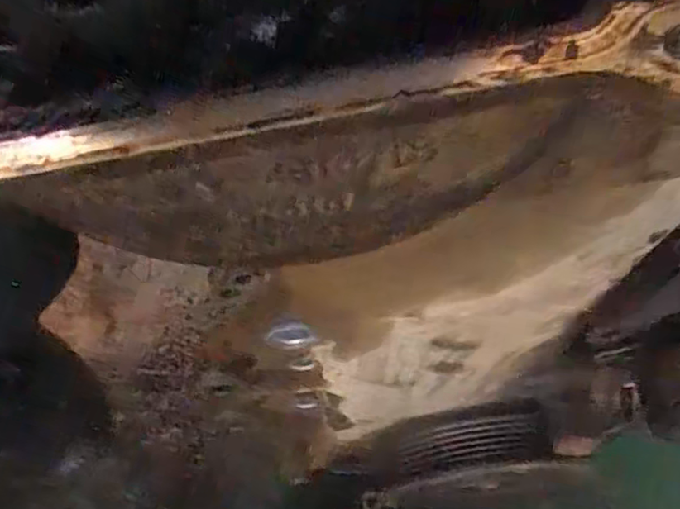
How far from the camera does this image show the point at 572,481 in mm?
549

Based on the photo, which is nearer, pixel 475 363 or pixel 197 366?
pixel 475 363

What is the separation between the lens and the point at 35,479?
0.559m

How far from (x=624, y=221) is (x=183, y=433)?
19.15 inches

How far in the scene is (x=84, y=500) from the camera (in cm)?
55.6

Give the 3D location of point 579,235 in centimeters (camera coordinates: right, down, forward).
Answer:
(7.4, -0.5, 20.2)

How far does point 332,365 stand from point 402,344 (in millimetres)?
40

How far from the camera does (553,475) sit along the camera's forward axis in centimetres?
54.8

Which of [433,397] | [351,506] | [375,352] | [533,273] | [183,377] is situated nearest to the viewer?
[533,273]

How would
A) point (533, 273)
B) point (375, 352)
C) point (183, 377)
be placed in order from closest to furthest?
point (533, 273) → point (375, 352) → point (183, 377)

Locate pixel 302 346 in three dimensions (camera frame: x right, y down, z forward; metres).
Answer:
(-0.018, 0.044, 0.296)

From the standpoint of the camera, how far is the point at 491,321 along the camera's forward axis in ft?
0.833

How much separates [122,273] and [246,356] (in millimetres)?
165

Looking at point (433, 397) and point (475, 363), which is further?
point (433, 397)

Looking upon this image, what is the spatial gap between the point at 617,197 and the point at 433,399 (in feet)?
0.583

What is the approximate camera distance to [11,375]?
1.940 feet

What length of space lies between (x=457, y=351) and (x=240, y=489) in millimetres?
357

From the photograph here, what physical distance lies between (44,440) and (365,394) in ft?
1.295

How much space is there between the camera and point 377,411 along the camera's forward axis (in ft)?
1.132

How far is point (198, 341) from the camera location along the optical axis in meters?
0.623

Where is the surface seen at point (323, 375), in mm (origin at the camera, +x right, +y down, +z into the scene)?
(-8, 60, 306)

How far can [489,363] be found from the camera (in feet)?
0.992
